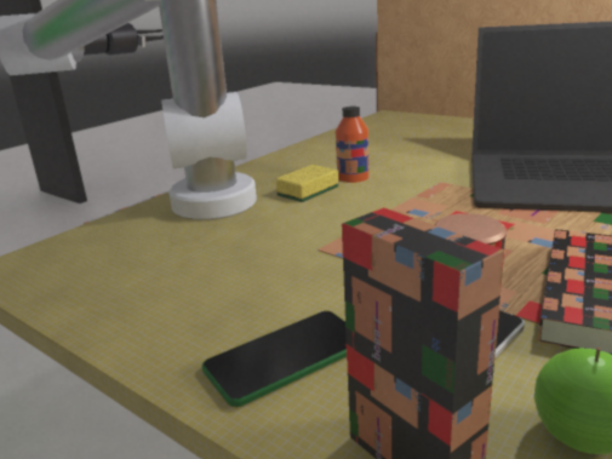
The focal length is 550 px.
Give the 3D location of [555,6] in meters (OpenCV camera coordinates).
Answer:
(0.508, -0.453, 1.120)

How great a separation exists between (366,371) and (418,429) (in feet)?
0.161

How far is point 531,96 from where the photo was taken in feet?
3.128

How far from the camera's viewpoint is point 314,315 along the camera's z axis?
553mm

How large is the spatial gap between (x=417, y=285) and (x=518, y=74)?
0.776 metres

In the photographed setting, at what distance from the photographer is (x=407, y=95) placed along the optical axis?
1.396 m

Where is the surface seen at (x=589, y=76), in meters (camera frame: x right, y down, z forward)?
(0.475, -0.256, 0.924)

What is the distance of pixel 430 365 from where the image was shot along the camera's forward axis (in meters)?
0.314

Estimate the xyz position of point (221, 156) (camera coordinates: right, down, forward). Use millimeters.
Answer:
(-126, -108, 819)

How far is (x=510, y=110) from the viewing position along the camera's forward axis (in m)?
0.967

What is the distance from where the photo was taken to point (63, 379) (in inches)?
65.99

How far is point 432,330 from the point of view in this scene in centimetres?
30.4

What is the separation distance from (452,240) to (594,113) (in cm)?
77.4

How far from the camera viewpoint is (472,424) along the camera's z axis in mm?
330

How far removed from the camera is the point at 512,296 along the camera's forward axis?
22.65 inches

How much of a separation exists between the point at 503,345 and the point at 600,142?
611 millimetres
